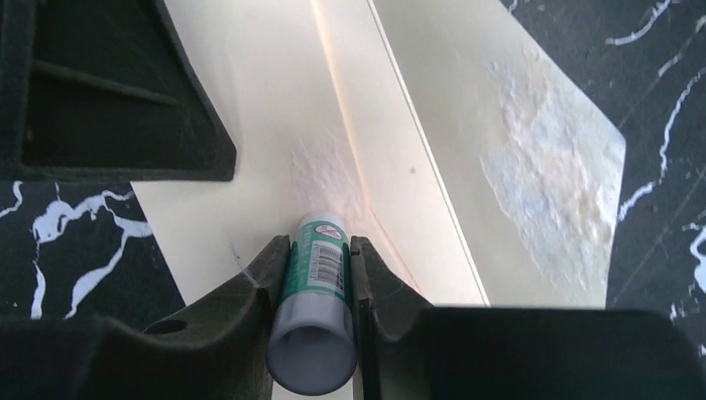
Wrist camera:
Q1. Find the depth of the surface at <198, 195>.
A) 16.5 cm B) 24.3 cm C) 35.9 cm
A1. A) 16.5 cm

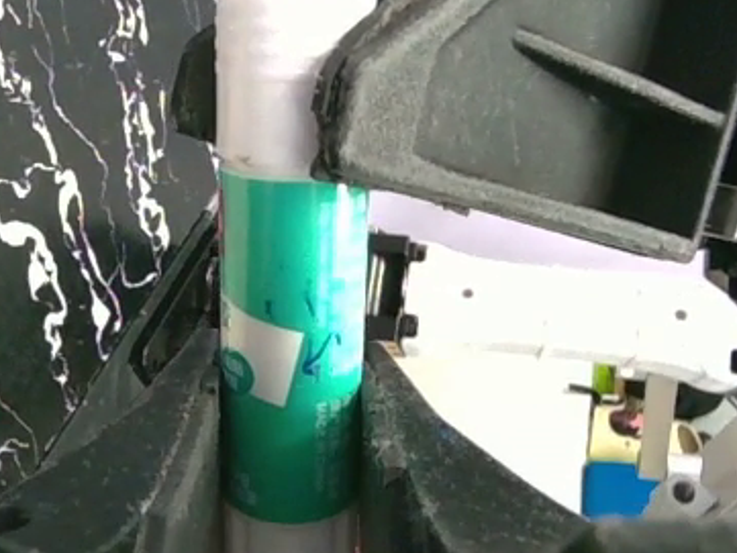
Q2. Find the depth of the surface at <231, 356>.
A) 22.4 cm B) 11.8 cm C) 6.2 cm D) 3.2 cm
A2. B) 11.8 cm

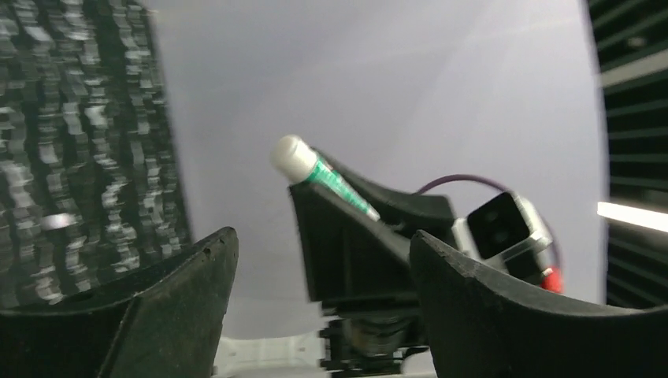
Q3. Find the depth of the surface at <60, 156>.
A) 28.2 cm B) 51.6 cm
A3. B) 51.6 cm

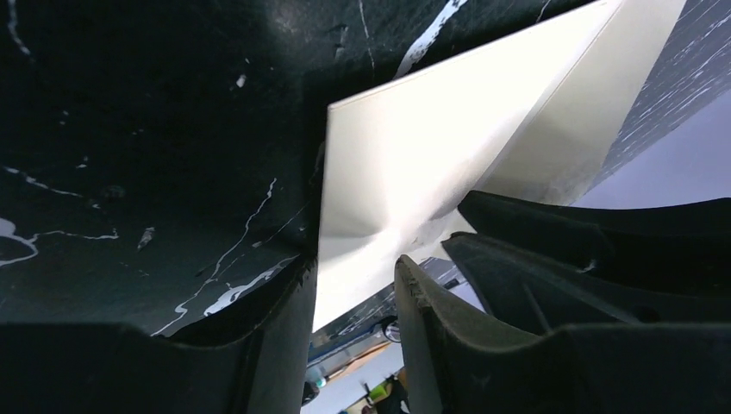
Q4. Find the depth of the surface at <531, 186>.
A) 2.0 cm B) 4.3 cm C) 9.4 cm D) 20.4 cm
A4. D) 20.4 cm

